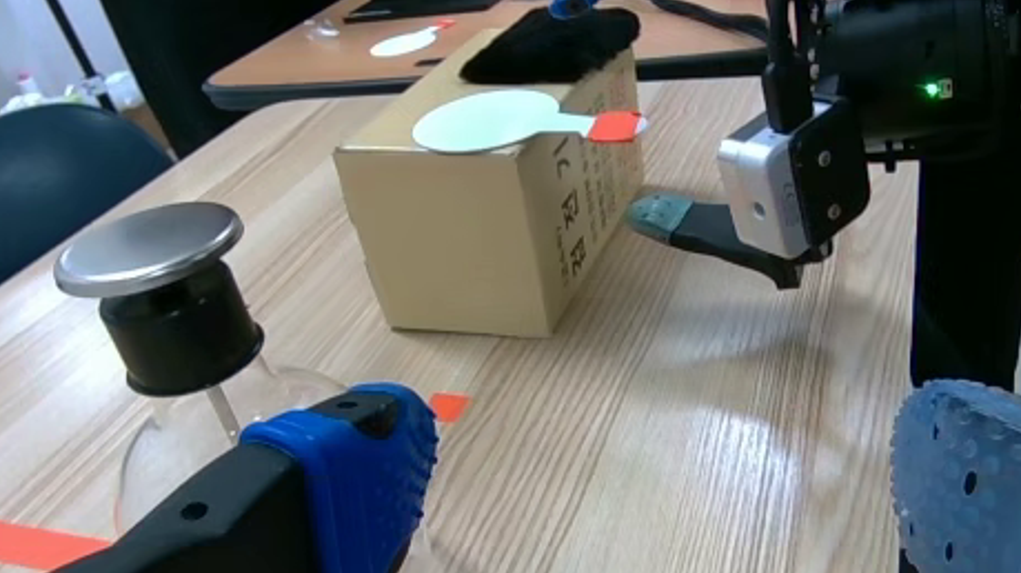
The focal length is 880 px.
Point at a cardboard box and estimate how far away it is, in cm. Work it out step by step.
Position in the image: (478, 240)
Endpoints: (372, 122), (578, 284)
Size in pixels = √((578 − 372)² + (284 − 122)²) = 262 px
Actual size ≈ 13.0 cm
Depth = focal length × actual size / size in pixels = 880 × 13.0 / 262 = 43.7 cm
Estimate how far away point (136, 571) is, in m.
0.077
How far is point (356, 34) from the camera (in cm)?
97.2
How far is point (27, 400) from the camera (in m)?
0.471
